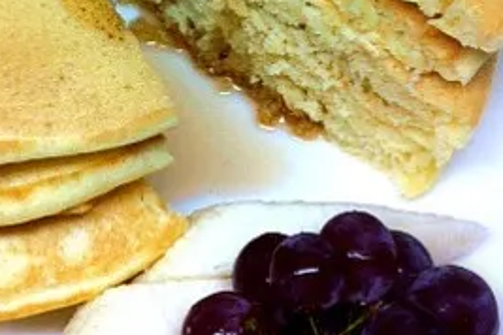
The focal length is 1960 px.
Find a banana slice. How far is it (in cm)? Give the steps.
Position in the image: (292, 217)
Edges: (142, 273), (481, 224)
Apparent span = sqrt((481 - 142)**2 + (273 - 224)**2) = 343 px
Actual span ~ 6.6 cm
Depth = focal length * actual span / apparent span = 1960 * 6.6 / 343 = 37.7 cm
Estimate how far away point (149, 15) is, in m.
0.459
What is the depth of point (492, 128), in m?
0.408
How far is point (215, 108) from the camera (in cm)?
43.5
